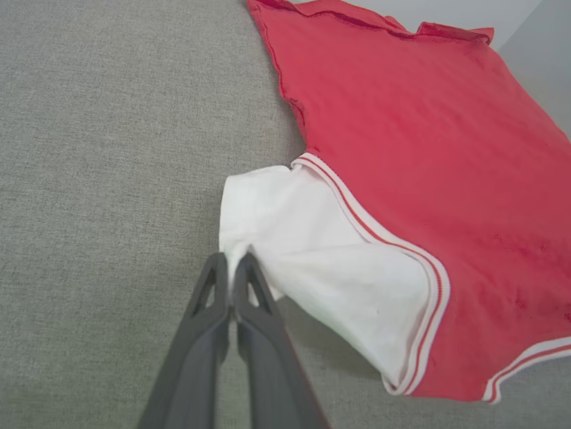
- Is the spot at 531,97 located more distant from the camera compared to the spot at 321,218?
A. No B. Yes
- B. Yes
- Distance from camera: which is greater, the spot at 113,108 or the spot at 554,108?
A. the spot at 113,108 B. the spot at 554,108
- B. the spot at 554,108
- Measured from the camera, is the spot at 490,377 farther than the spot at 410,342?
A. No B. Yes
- B. Yes
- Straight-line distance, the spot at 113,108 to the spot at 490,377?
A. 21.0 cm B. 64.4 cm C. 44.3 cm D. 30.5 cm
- D. 30.5 cm
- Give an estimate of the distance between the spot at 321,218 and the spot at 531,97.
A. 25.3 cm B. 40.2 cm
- B. 40.2 cm
